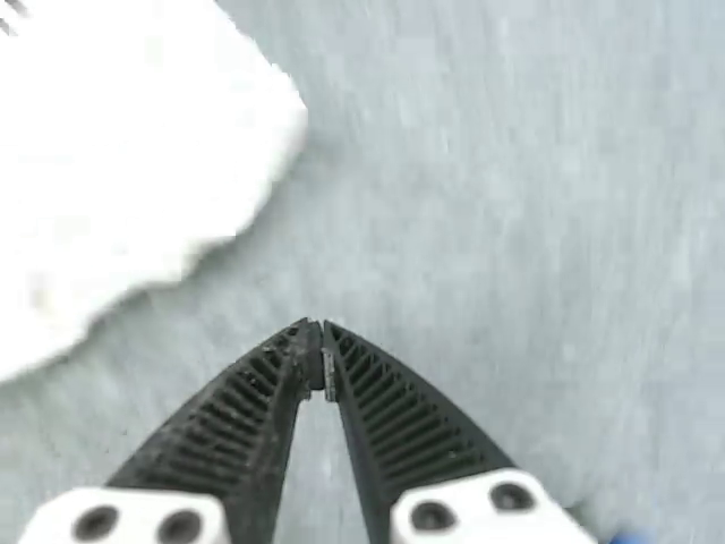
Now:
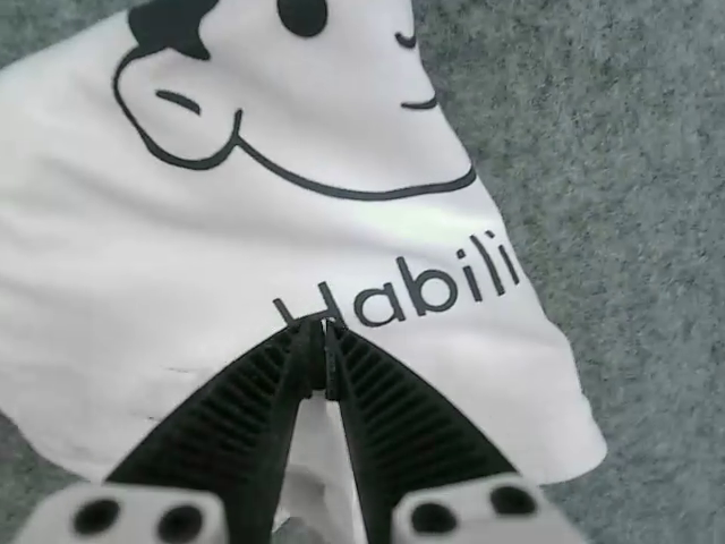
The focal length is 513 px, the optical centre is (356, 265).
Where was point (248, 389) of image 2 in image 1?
on the gripper
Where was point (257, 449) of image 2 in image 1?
on the gripper
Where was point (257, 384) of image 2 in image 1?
on the gripper
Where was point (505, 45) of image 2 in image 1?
out of view
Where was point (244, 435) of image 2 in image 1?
on the gripper
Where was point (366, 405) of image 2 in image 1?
on the gripper
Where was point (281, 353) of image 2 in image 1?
on the gripper
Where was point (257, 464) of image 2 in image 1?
on the gripper
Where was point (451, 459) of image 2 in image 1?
on the gripper
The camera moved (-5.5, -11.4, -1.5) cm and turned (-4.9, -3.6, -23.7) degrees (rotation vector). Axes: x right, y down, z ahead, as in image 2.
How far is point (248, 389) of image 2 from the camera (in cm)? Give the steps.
Same point in image 1: it moves with the camera, so can't triangulate
Depth by eye ≈ 10.4 cm
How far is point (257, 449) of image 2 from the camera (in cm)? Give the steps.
Same point in image 1: it moves with the camera, so can't triangulate
Depth by eye ≈ 9.0 cm
